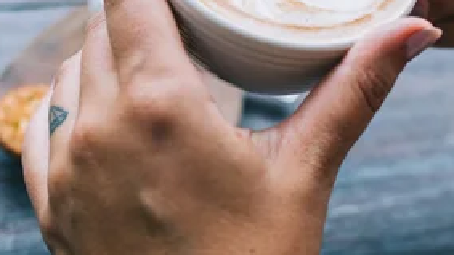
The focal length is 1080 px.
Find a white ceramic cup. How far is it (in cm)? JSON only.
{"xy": [251, 44], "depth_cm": 38.2}
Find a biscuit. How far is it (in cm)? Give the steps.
Location: (15, 116)
Edges: (0, 145), (31, 85)
Size in the image = √((31 − 0)² + (145 − 85)²) = 68 px
True size ≈ 2.9 cm
Depth = focal length × true size / size in the image = 1080 × 2.9 / 68 = 46.1 cm
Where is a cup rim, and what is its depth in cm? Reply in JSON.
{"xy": [238, 26], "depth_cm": 38.0}
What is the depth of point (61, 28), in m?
0.514
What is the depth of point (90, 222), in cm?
37.4
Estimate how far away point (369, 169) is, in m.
0.517
